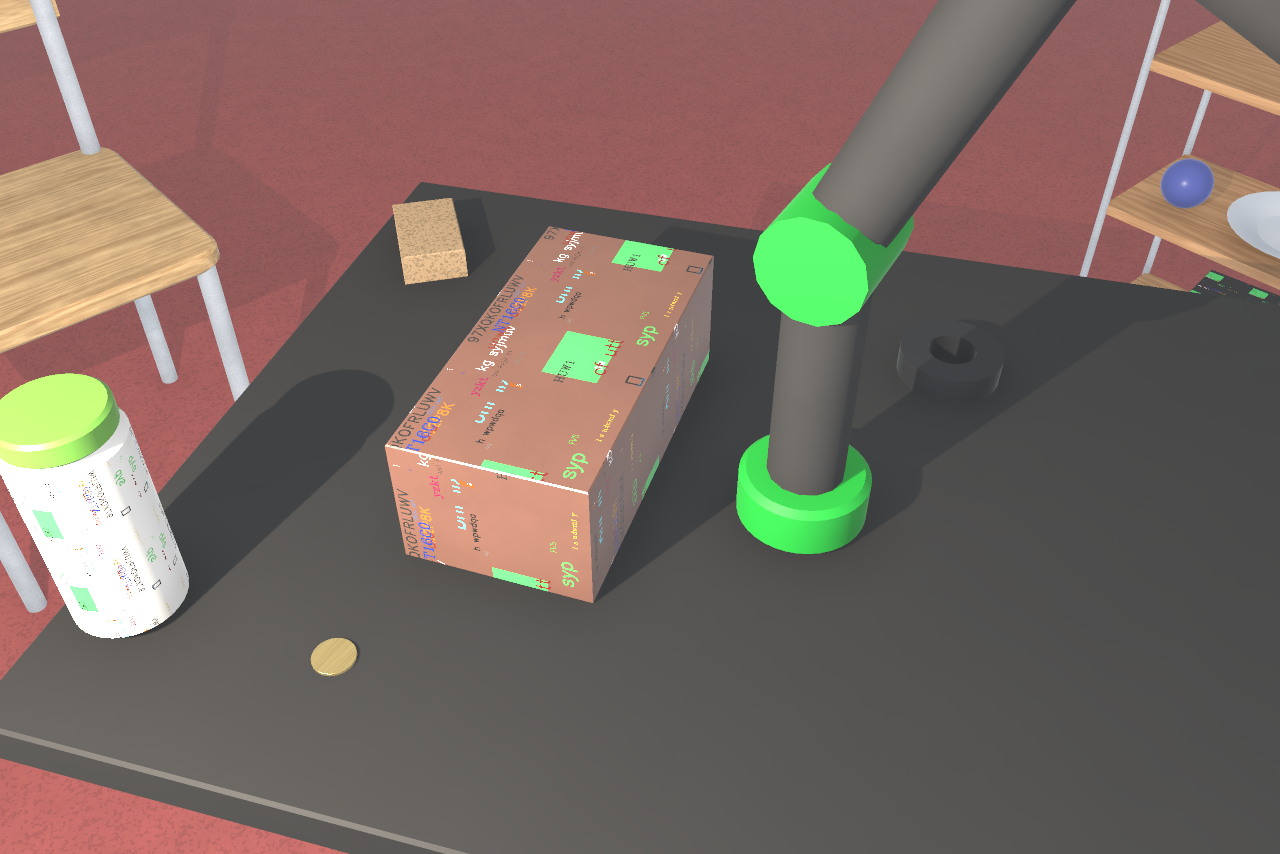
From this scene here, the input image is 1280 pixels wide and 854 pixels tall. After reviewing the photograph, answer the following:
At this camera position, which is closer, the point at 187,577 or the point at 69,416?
the point at 69,416

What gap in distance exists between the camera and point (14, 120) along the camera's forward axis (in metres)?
2.896

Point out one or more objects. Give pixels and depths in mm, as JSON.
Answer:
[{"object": "box", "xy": [429, 241], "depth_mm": 876}, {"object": "coin", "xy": [334, 657], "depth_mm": 610}]

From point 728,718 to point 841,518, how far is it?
5.31 inches

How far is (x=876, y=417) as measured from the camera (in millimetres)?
759

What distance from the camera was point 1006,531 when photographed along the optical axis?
2.234 ft

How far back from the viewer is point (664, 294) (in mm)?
715

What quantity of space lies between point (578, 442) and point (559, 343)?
0.088 meters

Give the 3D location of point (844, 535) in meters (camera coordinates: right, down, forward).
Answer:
(0.117, 0.062, 0.661)

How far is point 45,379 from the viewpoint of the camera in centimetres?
56.6

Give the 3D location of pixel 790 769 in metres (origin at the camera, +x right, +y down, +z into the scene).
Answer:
(0.073, 0.167, 0.561)

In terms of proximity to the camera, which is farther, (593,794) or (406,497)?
(406,497)

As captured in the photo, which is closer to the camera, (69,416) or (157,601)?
(69,416)

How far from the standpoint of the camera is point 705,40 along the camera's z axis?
326.4 cm

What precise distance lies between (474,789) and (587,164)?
7.580ft

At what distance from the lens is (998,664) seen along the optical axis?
23.95 inches

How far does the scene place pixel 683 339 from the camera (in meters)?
0.716

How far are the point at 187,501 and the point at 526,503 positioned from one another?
0.774 feet
